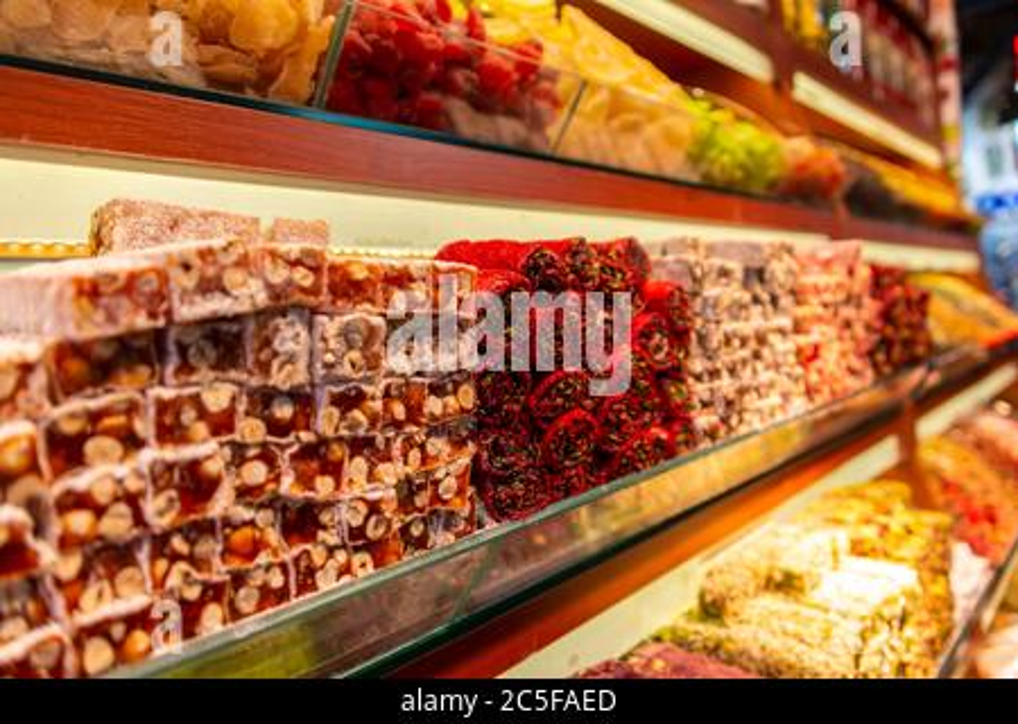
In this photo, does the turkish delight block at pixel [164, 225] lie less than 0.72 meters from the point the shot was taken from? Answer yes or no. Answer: no
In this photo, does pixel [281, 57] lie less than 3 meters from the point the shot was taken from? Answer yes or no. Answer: yes
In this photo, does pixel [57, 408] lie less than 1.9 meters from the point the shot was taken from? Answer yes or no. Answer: yes
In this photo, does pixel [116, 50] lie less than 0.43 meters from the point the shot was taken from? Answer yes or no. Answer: no
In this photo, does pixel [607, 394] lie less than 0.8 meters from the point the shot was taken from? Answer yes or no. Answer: no
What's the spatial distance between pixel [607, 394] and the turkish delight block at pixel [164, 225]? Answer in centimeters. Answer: ~38 centimeters
